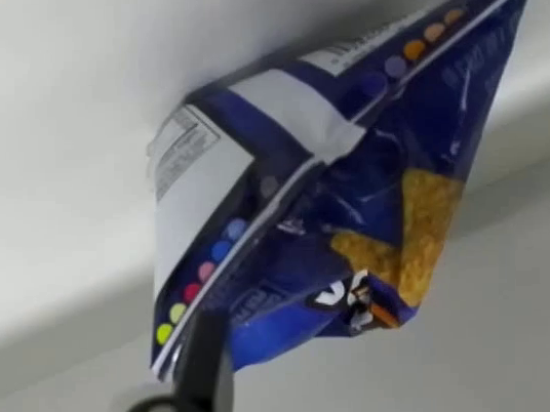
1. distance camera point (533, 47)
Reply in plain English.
27.0 centimeters or so.
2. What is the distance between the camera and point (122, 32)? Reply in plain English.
Depth: 18.9 centimeters.
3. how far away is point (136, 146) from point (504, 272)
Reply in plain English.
It comes to 20.2 centimeters.
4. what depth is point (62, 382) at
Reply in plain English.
Its depth is about 40.5 centimeters.
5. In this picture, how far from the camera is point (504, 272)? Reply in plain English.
Roughly 35.8 centimeters.
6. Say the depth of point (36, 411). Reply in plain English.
Its depth is about 40.3 centimeters.
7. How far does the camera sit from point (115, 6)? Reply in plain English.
Depth: 18.1 centimeters.
